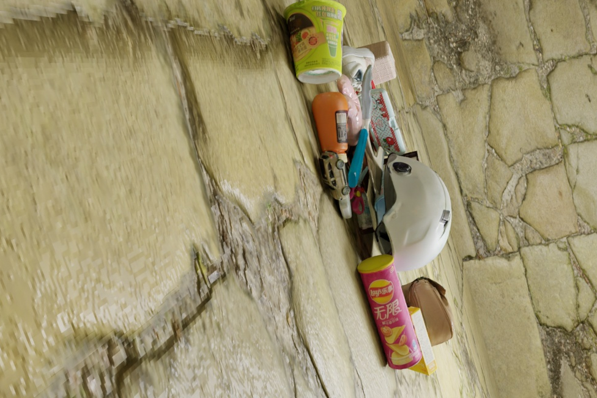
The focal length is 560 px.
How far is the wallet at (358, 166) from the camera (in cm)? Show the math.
Edge pixels: (364, 139), (352, 188)
Real size parallel to the image plane ≈ 11.1 cm
Apparent size = √((364 − 352)² + (188 − 139)²) = 50 px
Depth = focal length × real size ÷ apparent size = 560 × 11.1 ÷ 50 = 124.3 cm
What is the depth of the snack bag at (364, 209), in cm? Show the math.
Edge pixels: (359, 186), (365, 232)
Real size parallel to the image plane ≈ 9.4 cm
Apparent size = √((365 − 359)² + (232 − 186)²) = 46 px
Depth = focal length × real size ÷ apparent size = 560 × 9.4 ÷ 46 = 114.4 cm
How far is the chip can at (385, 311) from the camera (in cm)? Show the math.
Edge pixels: (372, 256), (406, 368)
Real size parallel to the image plane ≈ 22.3 cm
Apparent size = √((406 − 372)² + (368 − 256)²) = 117 px
Depth = focal length × real size ÷ apparent size = 560 × 22.3 ÷ 117 = 106.7 cm
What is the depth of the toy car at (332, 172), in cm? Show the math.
Edge pixels: (332, 151), (336, 199)
Real size parallel to the image plane ≈ 8.5 cm
Apparent size = √((336 − 332)² + (199 − 151)²) = 48 px
Depth = focal length × real size ÷ apparent size = 560 × 8.5 ÷ 48 = 99.2 cm
